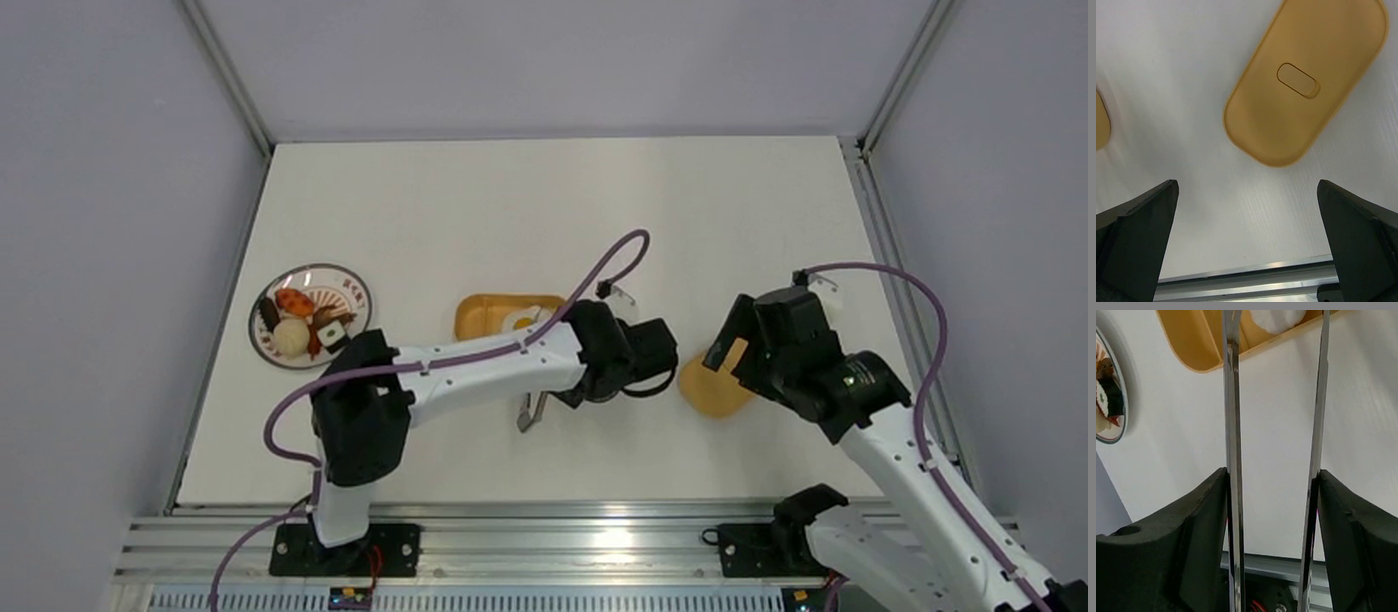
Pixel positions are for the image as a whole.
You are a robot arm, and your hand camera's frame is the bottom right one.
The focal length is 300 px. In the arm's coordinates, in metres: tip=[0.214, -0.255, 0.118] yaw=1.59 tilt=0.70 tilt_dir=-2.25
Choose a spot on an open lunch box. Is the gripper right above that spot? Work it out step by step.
Open lunch box: pixel (1182, 326)
Going straight down, the gripper lands at: (1350, 415)
Offset right in the picture ≈ -0.155 m
Offset up in the picture ≈ 0.059 m
Picture right, in the arm's axes = (cos(yaw), sin(yaw)) = (cos(1.59), sin(1.59)) = (-0.019, 1.000)
Picture up, in the arm's axes = (-sin(yaw), cos(yaw)) = (-1.000, -0.019)
Move = offset right × picture right + offset up × picture up = -0.155 × (-0.019, 1.000) + 0.059 × (-1.000, -0.019) = (-0.056, -0.156) m
New position = tip + move = (0.214, -0.255) + (-0.056, -0.156) = (0.158, -0.411) m
Length of the move = √((-0.056)² + (-0.156)²) = 0.166 m
Lined up (within 0.02 m)? 0.166 ≥ 0.02, so no
